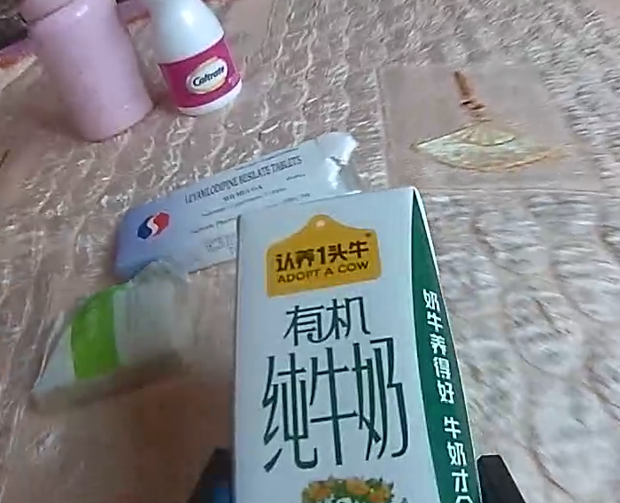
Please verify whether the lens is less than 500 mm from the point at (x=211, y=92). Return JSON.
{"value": true}
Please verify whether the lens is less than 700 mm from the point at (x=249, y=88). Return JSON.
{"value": true}
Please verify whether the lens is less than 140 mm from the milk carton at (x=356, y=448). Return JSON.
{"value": true}
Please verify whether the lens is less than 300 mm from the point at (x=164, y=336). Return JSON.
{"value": true}
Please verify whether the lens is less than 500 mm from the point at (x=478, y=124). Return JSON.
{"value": true}
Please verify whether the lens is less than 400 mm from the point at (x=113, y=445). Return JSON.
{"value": true}
